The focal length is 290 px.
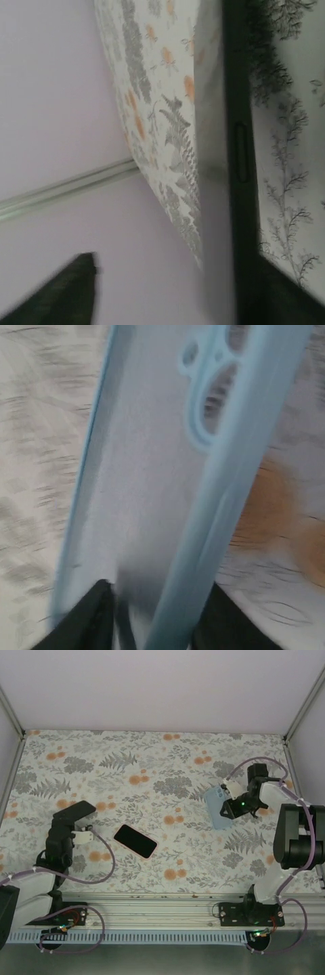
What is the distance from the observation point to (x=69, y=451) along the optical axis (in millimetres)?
133

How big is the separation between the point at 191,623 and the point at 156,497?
5.7 centimetres

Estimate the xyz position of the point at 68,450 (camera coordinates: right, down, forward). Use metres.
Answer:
(-0.043, -0.017, 0.133)

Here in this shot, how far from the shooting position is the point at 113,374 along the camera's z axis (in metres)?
0.125

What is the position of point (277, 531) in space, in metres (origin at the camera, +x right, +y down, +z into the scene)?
(0.046, 0.018, 0.117)

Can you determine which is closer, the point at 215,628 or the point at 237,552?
the point at 215,628

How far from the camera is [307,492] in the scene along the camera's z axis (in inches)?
4.47

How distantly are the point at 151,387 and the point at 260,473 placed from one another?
0.055 meters

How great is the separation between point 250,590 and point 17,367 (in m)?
0.145

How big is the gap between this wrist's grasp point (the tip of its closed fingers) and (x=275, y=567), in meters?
0.053

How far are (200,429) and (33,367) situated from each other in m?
0.085

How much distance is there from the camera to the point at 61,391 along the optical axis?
0.131 meters

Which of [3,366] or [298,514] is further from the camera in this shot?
[3,366]

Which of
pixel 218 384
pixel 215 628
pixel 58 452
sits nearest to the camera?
pixel 215 628

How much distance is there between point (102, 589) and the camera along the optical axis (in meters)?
0.079

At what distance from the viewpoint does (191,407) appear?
112 millimetres

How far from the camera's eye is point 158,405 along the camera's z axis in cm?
11.6

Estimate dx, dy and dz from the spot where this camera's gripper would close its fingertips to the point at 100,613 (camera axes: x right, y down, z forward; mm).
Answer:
(-14, -2, -21)

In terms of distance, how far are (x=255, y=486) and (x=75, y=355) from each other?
0.317ft

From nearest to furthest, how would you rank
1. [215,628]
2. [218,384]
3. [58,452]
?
[215,628] → [218,384] → [58,452]

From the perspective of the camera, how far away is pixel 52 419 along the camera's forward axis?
0.133m

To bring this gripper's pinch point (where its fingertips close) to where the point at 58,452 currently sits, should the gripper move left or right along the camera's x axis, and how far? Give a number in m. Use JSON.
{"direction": "left", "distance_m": 0.046}

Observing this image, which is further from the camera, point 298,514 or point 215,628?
point 298,514

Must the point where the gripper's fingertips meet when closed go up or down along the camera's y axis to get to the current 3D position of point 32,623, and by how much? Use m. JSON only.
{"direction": "down", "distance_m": 0.034}

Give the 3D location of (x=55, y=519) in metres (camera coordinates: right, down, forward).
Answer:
(-0.051, 0.015, 0.137)

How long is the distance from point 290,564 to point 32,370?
0.465 ft

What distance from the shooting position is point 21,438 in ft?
0.450
